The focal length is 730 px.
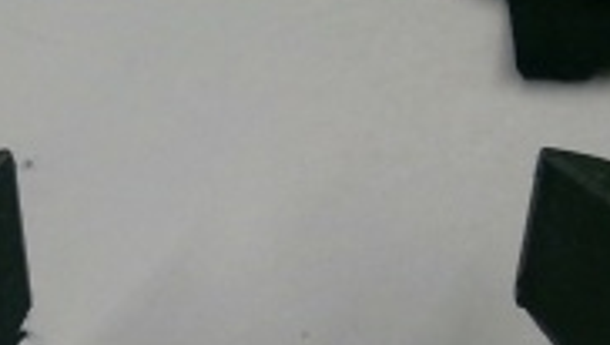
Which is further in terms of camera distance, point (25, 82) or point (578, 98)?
point (25, 82)

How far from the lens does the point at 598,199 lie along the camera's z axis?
3.83 inches

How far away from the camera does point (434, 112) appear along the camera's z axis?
0.189 m

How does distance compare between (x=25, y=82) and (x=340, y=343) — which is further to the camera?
(x=25, y=82)

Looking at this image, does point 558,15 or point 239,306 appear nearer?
point 239,306

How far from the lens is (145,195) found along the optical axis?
0.192 meters

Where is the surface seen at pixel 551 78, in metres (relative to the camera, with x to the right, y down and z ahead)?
(0.060, -0.023, 0.189)

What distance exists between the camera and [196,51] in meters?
0.228

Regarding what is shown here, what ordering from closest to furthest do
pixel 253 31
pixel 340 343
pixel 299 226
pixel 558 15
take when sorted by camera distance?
1. pixel 340 343
2. pixel 299 226
3. pixel 558 15
4. pixel 253 31

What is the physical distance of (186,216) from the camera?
0.604 feet

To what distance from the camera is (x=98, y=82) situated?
0.753ft

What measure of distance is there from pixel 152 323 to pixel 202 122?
0.212 feet

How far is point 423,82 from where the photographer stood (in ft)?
0.645

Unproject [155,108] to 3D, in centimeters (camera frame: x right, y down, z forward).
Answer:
(-4.4, -1.8, 21.4)

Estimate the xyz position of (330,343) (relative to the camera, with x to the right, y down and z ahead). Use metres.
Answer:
(0.005, 0.036, 0.152)

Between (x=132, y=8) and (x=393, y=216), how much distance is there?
132 millimetres

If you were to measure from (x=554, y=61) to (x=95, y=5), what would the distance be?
0.512ft

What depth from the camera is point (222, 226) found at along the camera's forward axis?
0.179 meters

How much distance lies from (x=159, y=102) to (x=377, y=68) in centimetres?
6.4

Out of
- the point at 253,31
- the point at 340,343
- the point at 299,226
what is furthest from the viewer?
the point at 253,31

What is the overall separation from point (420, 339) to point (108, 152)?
0.107 metres

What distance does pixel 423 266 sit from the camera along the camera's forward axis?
0.159 metres

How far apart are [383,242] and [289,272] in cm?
2.2
